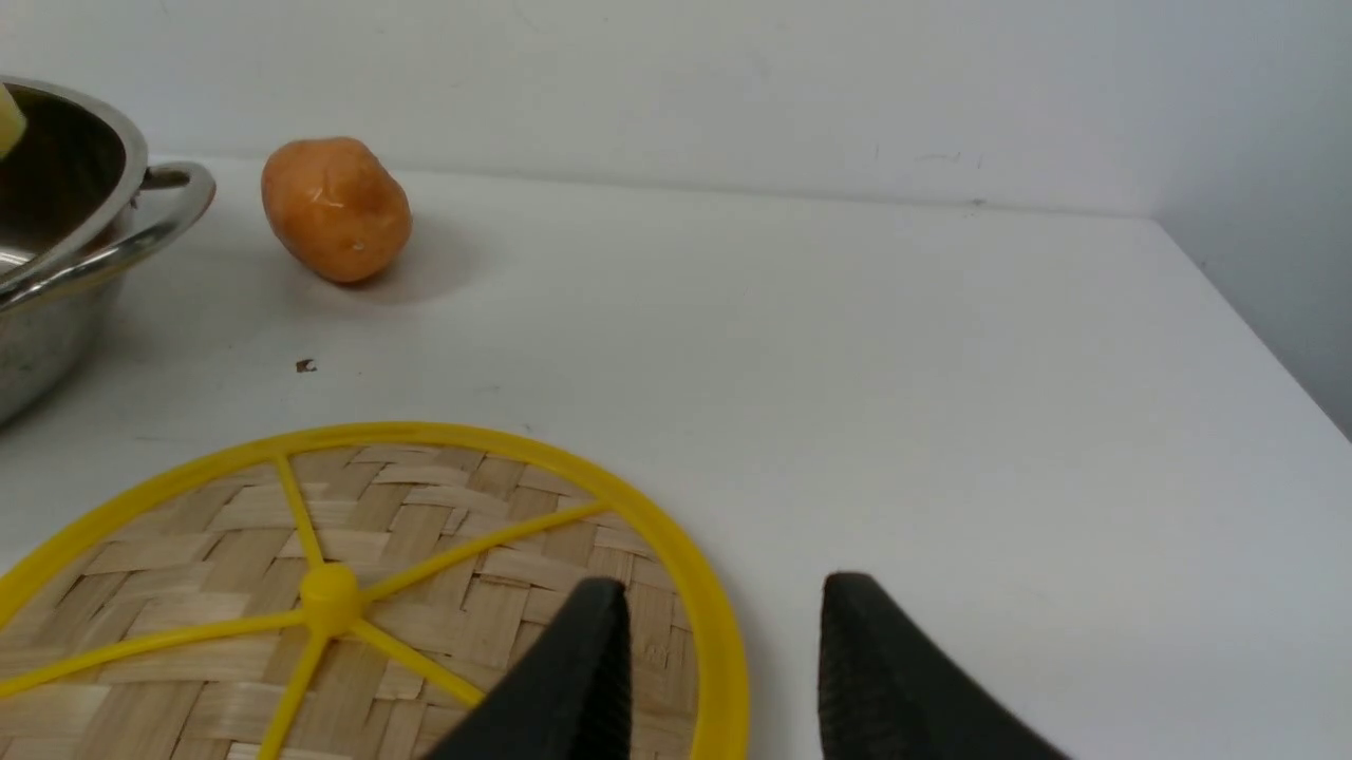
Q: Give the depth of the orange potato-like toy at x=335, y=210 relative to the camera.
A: 41.6 cm
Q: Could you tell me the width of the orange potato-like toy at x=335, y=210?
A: 7.0 cm
